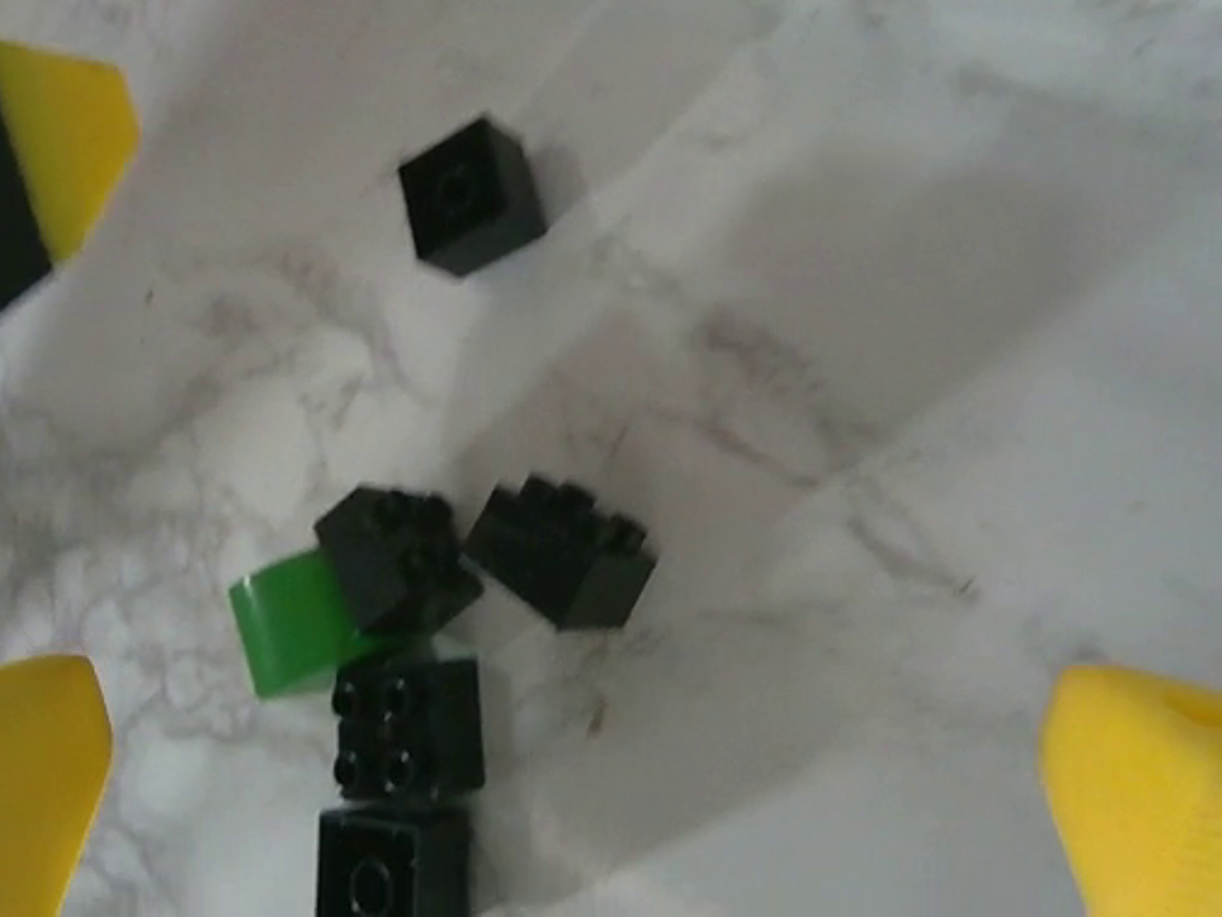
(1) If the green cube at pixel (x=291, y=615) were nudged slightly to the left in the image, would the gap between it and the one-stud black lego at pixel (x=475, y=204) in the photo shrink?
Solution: No
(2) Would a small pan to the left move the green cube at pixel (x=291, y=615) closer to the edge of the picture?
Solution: No
